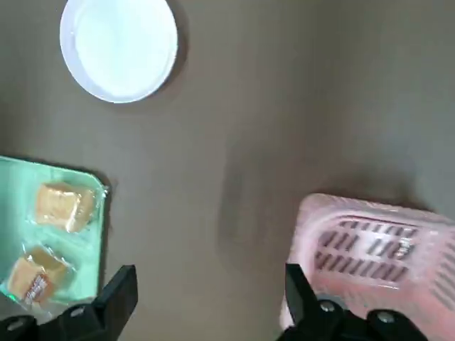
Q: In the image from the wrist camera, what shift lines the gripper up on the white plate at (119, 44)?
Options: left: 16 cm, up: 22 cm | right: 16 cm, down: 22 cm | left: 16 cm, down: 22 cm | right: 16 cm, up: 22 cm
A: left: 16 cm, up: 22 cm
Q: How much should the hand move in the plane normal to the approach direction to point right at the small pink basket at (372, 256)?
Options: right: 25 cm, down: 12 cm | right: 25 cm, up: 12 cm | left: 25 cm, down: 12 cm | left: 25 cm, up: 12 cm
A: right: 25 cm, down: 12 cm
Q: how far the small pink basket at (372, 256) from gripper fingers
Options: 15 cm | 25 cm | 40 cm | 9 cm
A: 40 cm
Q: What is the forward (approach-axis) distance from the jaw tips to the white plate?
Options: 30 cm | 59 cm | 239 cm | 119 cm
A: 30 cm
